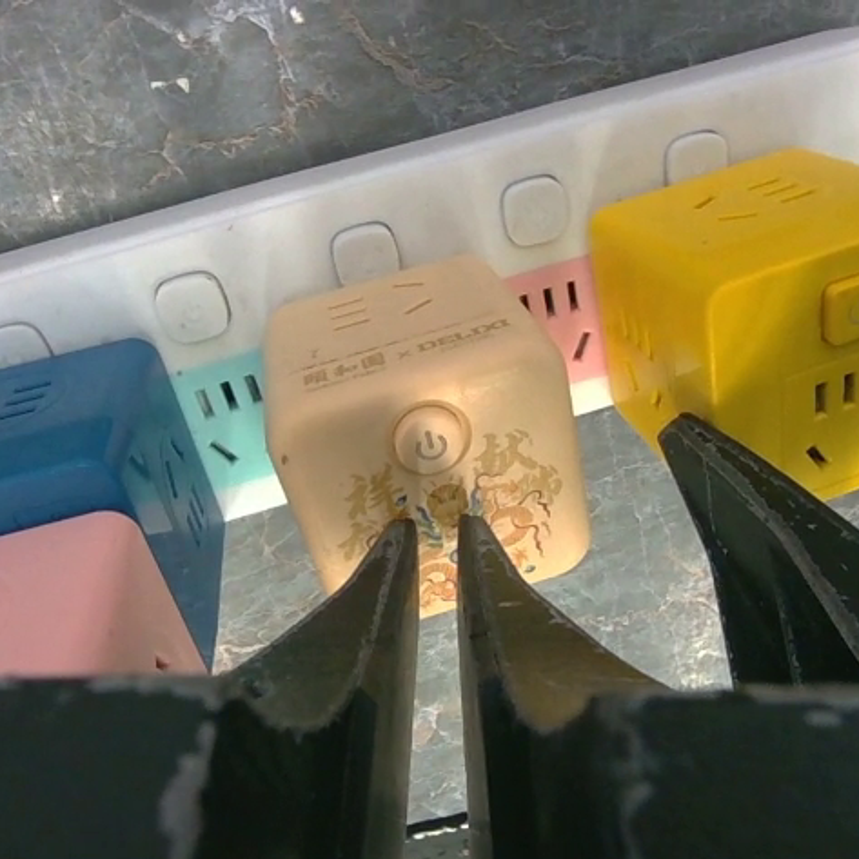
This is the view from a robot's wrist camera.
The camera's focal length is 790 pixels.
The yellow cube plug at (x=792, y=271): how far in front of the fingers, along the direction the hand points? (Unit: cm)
3.2 cm
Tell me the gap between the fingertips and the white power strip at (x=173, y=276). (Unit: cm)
8.6 cm
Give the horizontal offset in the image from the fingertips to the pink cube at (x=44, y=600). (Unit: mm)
Left: 55 mm
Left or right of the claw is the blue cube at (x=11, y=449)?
Left
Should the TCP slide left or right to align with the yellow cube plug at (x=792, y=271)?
Right
